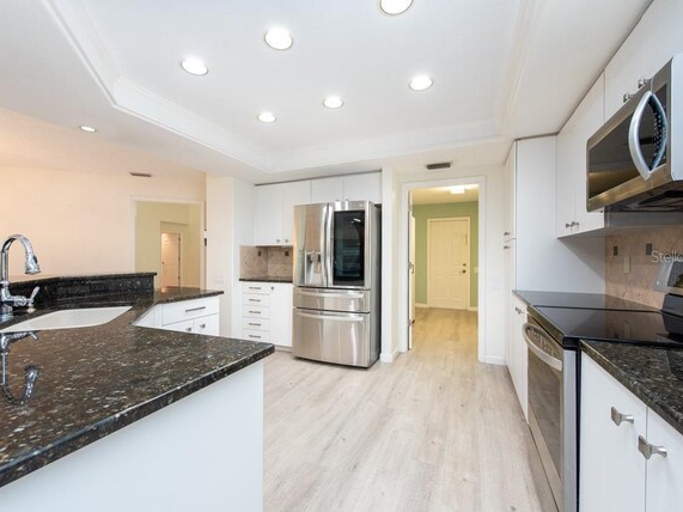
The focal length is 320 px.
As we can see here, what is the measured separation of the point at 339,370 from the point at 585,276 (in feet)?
7.55

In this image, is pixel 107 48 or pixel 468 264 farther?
pixel 468 264

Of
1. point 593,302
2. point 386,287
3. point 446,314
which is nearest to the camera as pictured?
point 593,302

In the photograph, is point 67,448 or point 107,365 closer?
point 67,448

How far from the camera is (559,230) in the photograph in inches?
92.9

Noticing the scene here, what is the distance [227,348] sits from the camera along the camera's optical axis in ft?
3.40

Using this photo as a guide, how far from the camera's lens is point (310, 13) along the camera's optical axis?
1.55 metres

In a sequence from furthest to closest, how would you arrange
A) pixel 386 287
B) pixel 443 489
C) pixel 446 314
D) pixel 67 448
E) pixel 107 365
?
pixel 446 314 > pixel 386 287 > pixel 443 489 > pixel 107 365 > pixel 67 448

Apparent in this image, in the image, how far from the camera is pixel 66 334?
3.99ft

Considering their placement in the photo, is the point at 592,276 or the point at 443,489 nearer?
the point at 443,489

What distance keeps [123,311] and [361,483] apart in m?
1.71

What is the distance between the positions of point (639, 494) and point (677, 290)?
1154mm

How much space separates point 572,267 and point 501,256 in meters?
1.04

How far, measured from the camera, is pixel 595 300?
2023 mm

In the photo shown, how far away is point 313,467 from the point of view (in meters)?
1.80

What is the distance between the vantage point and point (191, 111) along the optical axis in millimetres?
2603

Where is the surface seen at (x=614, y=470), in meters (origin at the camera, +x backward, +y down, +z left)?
(-0.95, 0.63, -0.81)

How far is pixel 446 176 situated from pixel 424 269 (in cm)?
375

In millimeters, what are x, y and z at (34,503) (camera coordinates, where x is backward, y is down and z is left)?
(-515, 404, 503)

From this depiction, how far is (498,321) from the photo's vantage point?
11.2 ft

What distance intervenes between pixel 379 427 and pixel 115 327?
68.6 inches

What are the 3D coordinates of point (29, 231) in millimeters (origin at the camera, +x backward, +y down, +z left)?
(-4206, -332, 4175)

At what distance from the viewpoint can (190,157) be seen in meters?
3.14
